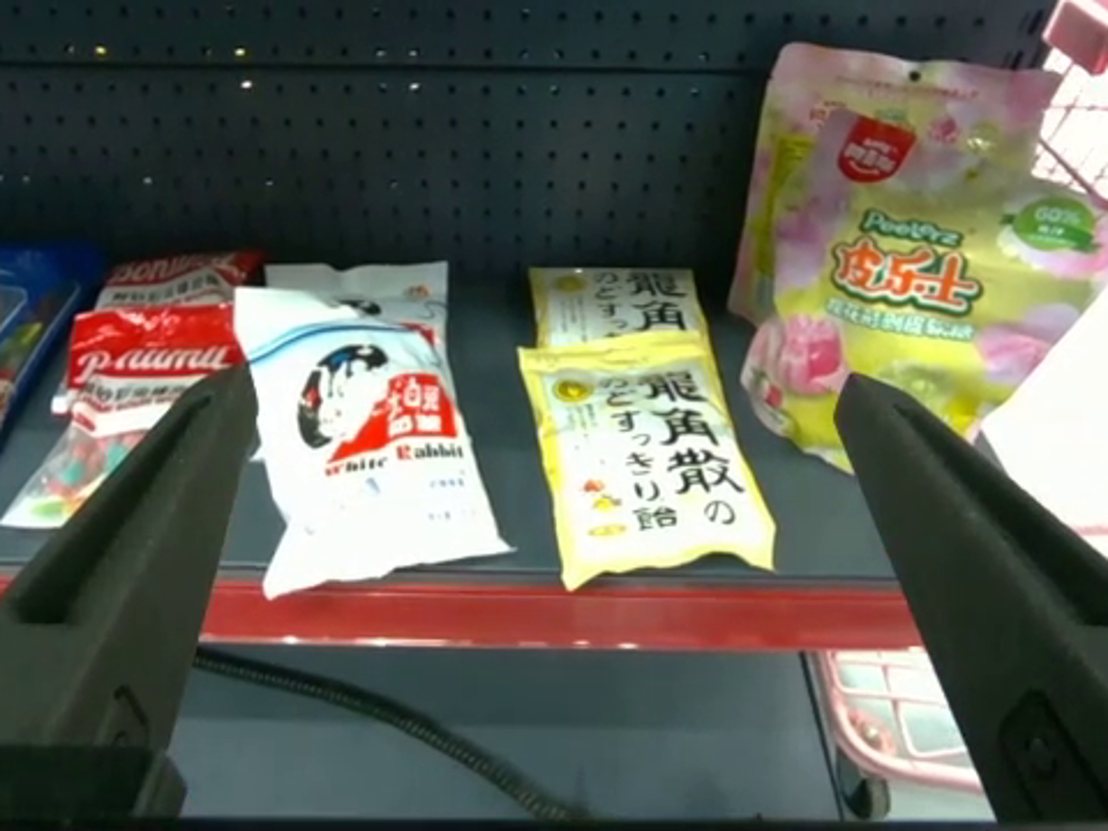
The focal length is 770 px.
How wide is the yellow bag at (659, 504) from the gripper's point of view?
A. 6 cm
B. 11 cm
B
Estimate depth: the yellow bag at (659, 504).
A. 42 cm
B. 89 cm
A
